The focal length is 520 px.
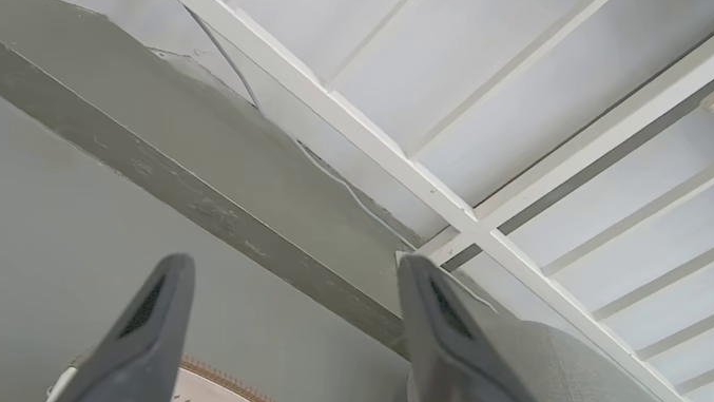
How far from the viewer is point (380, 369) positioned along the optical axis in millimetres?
919

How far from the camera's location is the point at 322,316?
0.892 metres

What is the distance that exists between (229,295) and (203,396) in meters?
0.280

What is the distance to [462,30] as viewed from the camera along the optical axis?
102.0cm

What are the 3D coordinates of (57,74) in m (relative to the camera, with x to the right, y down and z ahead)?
(-0.408, -0.177, 0.665)

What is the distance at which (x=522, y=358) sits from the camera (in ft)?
2.178

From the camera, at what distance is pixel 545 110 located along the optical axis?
1.109m

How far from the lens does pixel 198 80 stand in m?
0.952

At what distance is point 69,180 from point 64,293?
0.603ft

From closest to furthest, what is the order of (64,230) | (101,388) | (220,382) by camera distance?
(101,388) → (220,382) → (64,230)

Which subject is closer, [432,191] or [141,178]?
[141,178]

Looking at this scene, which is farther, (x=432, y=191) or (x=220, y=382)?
(x=432, y=191)

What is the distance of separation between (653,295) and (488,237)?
17.19 inches

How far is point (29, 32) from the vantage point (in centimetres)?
67.2

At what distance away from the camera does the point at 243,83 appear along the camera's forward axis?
3.346ft

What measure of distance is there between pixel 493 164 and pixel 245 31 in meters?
0.646

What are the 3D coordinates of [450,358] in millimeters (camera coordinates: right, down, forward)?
(14, 24, 81)

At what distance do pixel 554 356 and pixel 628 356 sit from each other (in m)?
0.676

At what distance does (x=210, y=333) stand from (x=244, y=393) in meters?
0.213

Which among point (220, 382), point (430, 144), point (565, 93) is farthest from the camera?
point (565, 93)

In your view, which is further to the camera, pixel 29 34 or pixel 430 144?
pixel 430 144

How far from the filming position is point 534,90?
1.086 meters

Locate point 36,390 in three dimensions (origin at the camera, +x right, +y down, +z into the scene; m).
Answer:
(-0.319, 0.189, 0.460)
